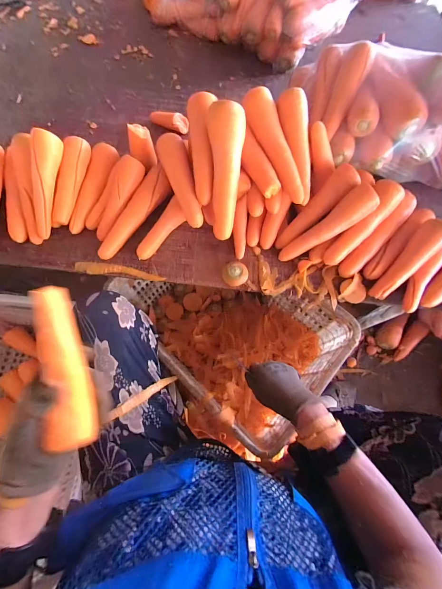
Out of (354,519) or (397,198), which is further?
(397,198)

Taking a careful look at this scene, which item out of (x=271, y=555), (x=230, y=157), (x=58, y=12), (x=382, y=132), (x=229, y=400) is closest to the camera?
(x=271, y=555)

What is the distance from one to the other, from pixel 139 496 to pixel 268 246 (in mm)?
475

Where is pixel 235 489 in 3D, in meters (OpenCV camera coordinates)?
(0.017, 0.233, 0.321)

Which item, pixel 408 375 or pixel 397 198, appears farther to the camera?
pixel 408 375

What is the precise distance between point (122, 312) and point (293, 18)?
86.5 cm

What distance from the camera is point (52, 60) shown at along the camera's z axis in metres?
0.772

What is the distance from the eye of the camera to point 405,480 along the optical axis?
394mm

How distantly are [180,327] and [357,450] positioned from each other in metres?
0.545

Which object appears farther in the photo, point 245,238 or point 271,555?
point 245,238

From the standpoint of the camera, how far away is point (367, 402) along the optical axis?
2.603 ft

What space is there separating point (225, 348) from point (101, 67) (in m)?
0.877

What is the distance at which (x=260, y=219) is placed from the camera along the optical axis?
57.7cm

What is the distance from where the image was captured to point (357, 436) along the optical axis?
1.682 ft

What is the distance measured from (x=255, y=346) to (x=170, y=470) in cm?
44.8

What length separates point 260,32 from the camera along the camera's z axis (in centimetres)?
71.8

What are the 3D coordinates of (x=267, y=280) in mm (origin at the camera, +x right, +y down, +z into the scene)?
(96, -28, 558)

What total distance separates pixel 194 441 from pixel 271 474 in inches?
5.80

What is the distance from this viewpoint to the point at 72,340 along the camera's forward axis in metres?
0.298

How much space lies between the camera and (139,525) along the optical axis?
0.280m

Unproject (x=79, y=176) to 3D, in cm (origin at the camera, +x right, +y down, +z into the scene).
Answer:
(-29.5, -24.6, 56.1)

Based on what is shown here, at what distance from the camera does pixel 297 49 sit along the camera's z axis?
736mm

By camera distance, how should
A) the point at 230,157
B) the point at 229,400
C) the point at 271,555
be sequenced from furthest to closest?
1. the point at 229,400
2. the point at 230,157
3. the point at 271,555
